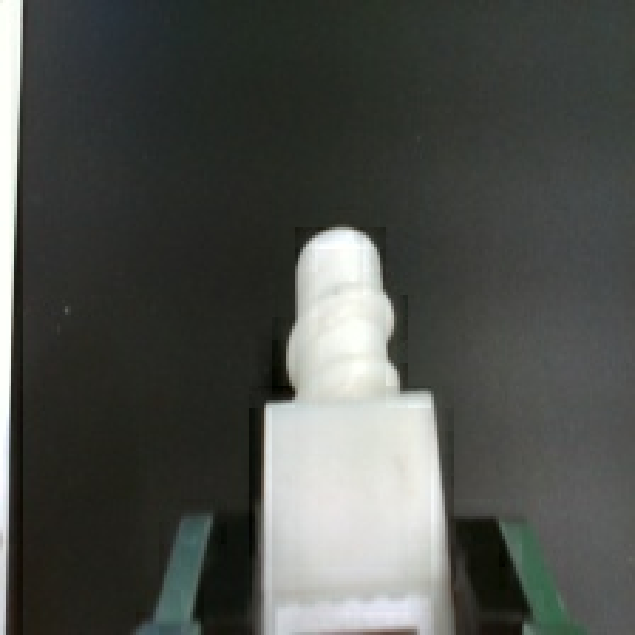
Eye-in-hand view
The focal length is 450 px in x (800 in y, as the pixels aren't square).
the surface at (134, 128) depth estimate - 5.8 inches
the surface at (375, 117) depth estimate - 5.9 inches
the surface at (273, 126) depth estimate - 5.8 inches
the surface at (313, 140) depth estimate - 5.8 inches
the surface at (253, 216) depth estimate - 5.4 inches
